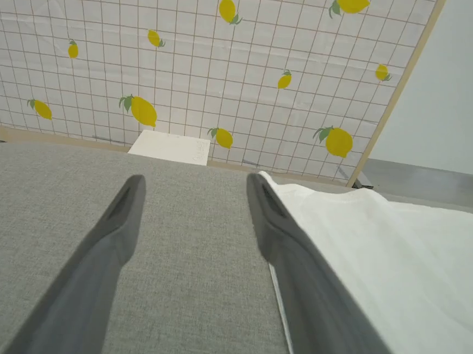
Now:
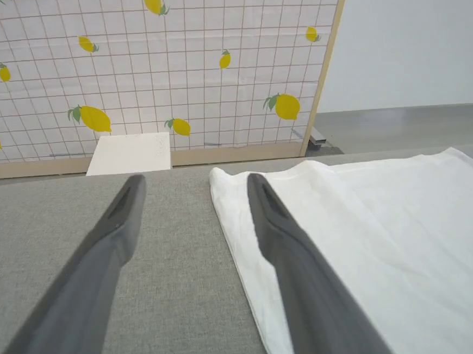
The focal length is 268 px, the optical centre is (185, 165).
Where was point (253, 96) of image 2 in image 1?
[305, 123]
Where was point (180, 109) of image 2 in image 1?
[227, 120]
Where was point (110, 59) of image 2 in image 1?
[172, 57]
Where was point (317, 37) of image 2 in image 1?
[387, 76]
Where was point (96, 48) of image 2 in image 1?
[162, 43]
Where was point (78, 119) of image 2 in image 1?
[127, 108]
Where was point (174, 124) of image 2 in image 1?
[217, 134]
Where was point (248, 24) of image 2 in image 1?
[317, 49]
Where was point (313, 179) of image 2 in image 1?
[370, 210]
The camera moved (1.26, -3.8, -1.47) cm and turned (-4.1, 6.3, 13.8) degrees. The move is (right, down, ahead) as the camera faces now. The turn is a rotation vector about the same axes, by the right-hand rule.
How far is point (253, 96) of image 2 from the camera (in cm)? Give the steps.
Same point in image 1: (305, 123)
Lens distortion: small
Without the rotation = (305, 123) rotated by (4.1, -6.3, -13.8) degrees = (258, 82)
Parallax in y = 82 - 96 = -14 px
Pixels from centre = 82 - 165 = -83 px
Depth = (focal length × move down - pixels from centre × move ahead) / parallax = (268 × (-3.8) - (-83) × (-1.47)) / (-14) = (-1018.4 - 122.01) / (-14) = -1140.41 / (-14) = 81.5 cm
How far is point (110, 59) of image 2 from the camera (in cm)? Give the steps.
Same point in image 1: (172, 57)
Lens distortion: small
Without the rotation = (172, 57) rotated by (4.1, -6.3, -13.8) degrees = (112, 42)
Parallax in y = 42 - 59 = -17 px
Pixels from centre = 42 - 165 = -123 px
Depth = (focal length × move down - pixels from centre × move ahead) / parallax = (268 × (-3.8) - (-123) × (-1.47)) / (-17) = (-1018.4 - 180.81) / (-17) = -1199.21 / (-17) = 70.5 cm
